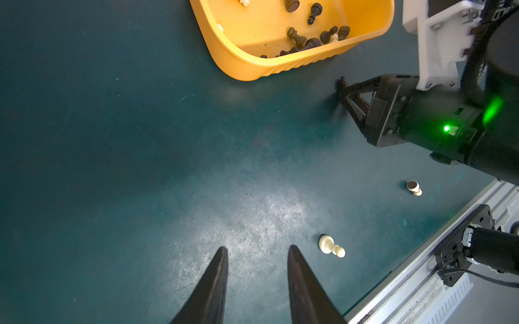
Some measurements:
From the wrist camera's view, toward which side should the cream pawn near (x=331, y=247) be moved to get in line with the gripper?
1) right 2) left
2

Compared to the box near (x=253, y=67), does the cream pawn near (x=331, y=247) lie to the left or the right in this wrist-camera image?
1) left 2) right
2

If the robot picked up the cream pawn near (x=331, y=247) and carried it over to the box near (x=253, y=67), would it move up or down in the image?
1) down 2) up
2

Would the gripper's fingertips pass the cream pawn near (x=331, y=247) on a forward move of 0.08 m?
1) Yes 2) No
2

